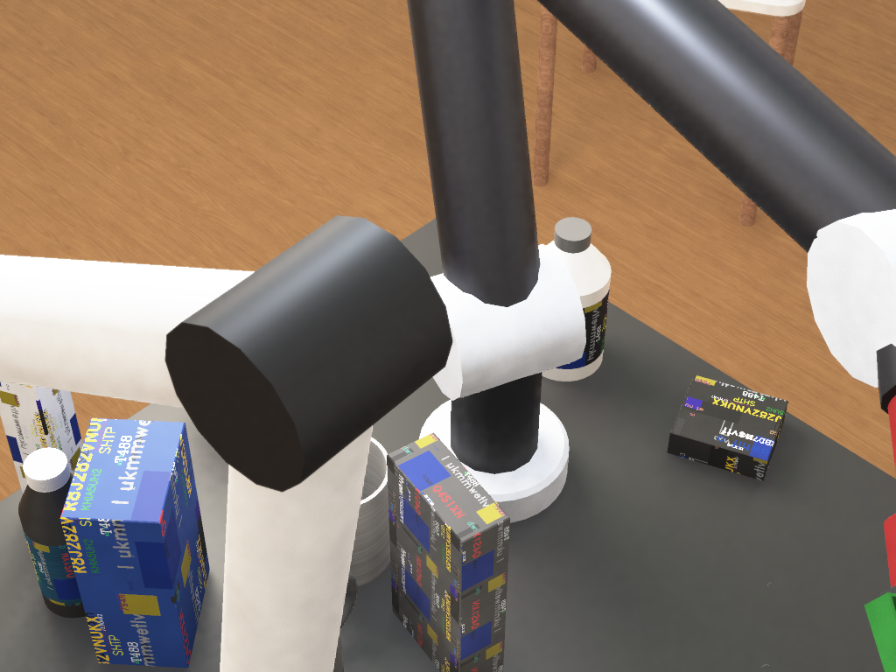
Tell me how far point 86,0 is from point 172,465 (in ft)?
8.08

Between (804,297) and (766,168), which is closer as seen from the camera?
(766,168)

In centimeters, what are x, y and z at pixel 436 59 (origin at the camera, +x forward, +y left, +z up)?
(103.4, 0.8, 18.2)

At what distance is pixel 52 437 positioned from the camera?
1.18 metres

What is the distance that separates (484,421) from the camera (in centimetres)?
118.6

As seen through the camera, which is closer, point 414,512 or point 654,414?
point 414,512

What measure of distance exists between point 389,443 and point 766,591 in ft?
1.07

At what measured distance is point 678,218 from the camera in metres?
2.80

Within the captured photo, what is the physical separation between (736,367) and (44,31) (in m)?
1.62

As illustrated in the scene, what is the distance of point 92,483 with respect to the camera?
104.5 centimetres

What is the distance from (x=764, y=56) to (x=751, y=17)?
2.49 meters

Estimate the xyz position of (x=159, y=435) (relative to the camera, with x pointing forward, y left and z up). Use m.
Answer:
(1.077, 0.198, -0.068)

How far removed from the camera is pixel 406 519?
1067mm

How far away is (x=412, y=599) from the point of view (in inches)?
44.21

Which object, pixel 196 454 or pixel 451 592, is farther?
pixel 196 454

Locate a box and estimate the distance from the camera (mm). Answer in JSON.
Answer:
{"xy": [137, 542], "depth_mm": 1036}

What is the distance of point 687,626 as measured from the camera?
116.3 centimetres

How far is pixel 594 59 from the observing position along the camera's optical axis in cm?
310.6
